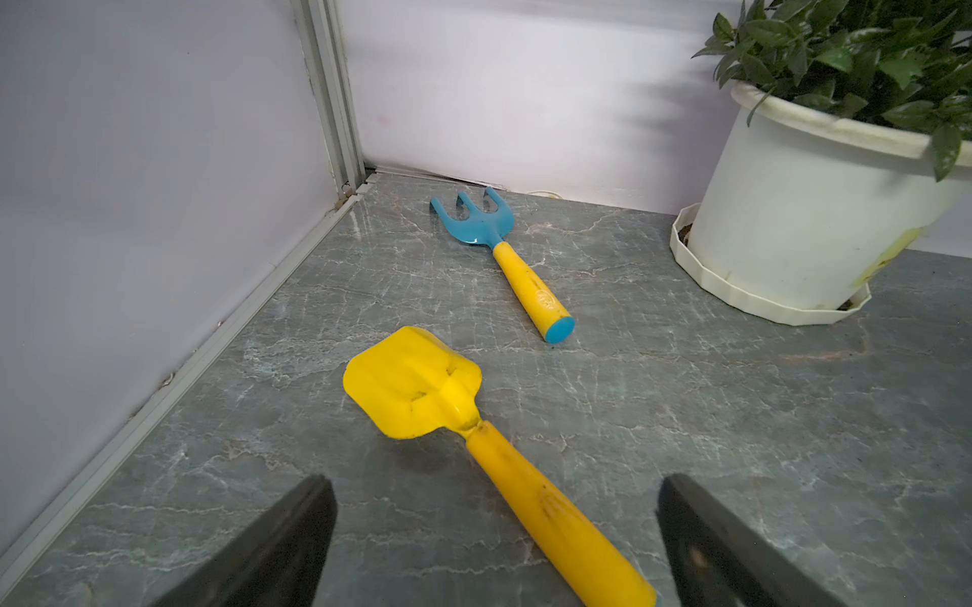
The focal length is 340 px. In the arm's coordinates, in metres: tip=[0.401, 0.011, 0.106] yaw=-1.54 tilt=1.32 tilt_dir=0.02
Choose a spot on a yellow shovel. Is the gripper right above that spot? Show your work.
Yellow shovel: at (413, 384)
Going straight down, the gripper lands at: (478, 580)
Gap right in the image ≈ -0.041 m
Gap up in the image ≈ 0.081 m
Image right, in the arm's axes = (cos(yaw), sin(yaw)) = (cos(-1.54), sin(-1.54)) = (0.031, -1.000)
Image up, in the arm's axes = (-sin(yaw), cos(yaw)) = (1.000, 0.031)
Move = gap right × image right + gap up × image up = -0.041 × (0.031, -1.000) + 0.081 × (1.000, 0.031) = (0.080, 0.044) m
Target = tip + move = (0.401, 0.011) + (0.080, 0.044) = (0.481, 0.055) m
Distance to move = √(0.080² + 0.044²) = 0.091 m
Lined up (within 0.02 m)? 0.091 ≥ 0.02, so no
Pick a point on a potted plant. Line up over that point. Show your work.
Potted plant: at (845, 163)
Going straight down, the gripper lands at: (478, 580)
Gap right in the image ≈ 0.213 m
Gap up in the image ≈ 0.169 m
Image right, in the arm's axes = (cos(yaw), sin(yaw)) = (cos(-1.54), sin(-1.54)) = (0.031, -1.000)
Image up, in the arm's axes = (-sin(yaw), cos(yaw)) = (1.000, 0.031)
Move = gap right × image right + gap up × image up = 0.213 × (0.031, -1.000) + 0.169 × (1.000, 0.031) = (0.176, -0.208) m
Target = tip + move = (0.401, 0.011) + (0.176, -0.208) = (0.577, -0.197) m
Distance to move = √(0.176² + (-0.208)²) = 0.272 m
Lined up to begin with (within 0.02 m)? 0.272 ≥ 0.02, so no
